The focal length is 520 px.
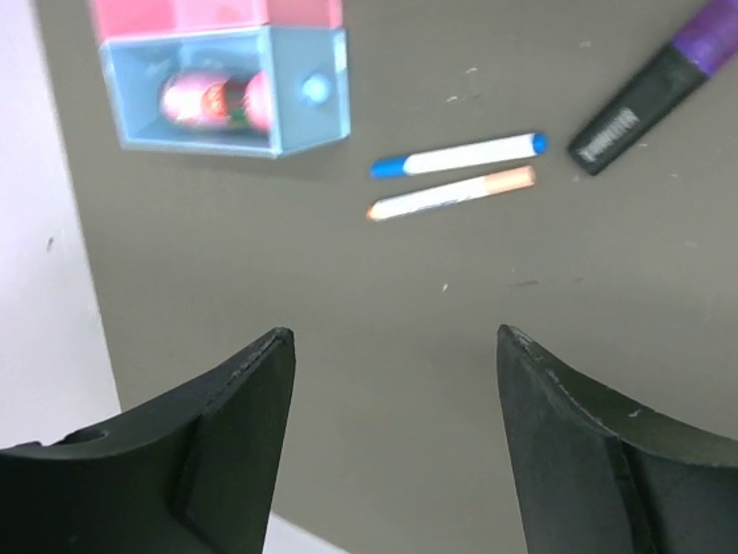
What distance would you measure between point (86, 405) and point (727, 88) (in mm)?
738

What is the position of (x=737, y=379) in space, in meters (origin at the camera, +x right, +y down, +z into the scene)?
(0.212, 0.059, 0.289)

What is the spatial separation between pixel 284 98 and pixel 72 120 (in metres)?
0.370

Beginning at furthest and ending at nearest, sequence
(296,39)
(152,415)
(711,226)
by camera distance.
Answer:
(296,39), (711,226), (152,415)

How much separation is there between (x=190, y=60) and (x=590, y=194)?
13.40 inches

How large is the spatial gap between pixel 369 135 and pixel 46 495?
0.348 m

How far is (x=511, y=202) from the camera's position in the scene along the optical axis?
331mm

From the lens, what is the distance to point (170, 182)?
0.512m

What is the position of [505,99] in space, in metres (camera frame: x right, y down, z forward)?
(0.083, -0.108, 0.314)

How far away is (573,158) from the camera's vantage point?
0.294 meters

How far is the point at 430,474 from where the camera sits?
445 millimetres

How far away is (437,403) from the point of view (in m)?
0.416

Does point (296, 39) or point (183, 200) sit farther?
point (183, 200)

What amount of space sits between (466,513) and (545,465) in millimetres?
377

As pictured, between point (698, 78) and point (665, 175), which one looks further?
point (665, 175)

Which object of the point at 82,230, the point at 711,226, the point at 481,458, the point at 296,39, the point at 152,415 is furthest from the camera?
the point at 82,230

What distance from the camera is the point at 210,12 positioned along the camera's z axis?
0.415 metres

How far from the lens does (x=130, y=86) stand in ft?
1.341

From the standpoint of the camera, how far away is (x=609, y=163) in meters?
0.285

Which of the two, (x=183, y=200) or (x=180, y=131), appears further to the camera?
(x=183, y=200)

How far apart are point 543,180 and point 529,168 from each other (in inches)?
0.48

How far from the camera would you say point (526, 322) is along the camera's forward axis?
0.351m

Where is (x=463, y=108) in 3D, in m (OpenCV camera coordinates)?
(0.061, -0.107, 0.330)
